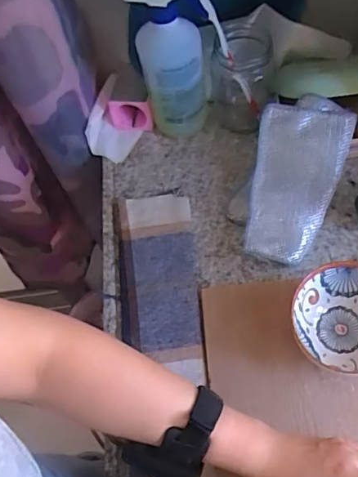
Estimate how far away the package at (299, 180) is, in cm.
55.4
